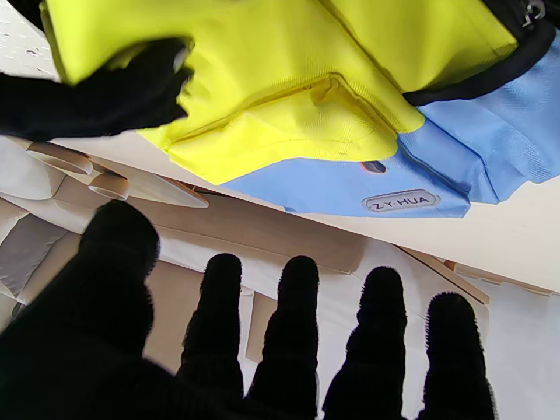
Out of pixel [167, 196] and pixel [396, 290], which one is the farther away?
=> Pixel [167, 196]
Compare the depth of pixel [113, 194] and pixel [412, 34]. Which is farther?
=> Pixel [113, 194]
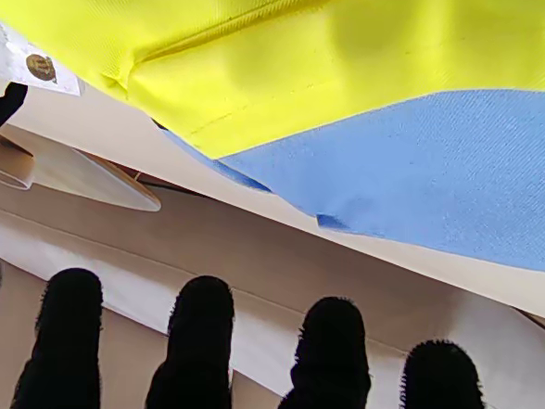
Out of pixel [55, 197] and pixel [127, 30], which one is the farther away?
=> Pixel [55, 197]
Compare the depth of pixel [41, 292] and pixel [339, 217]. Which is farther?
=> Pixel [41, 292]
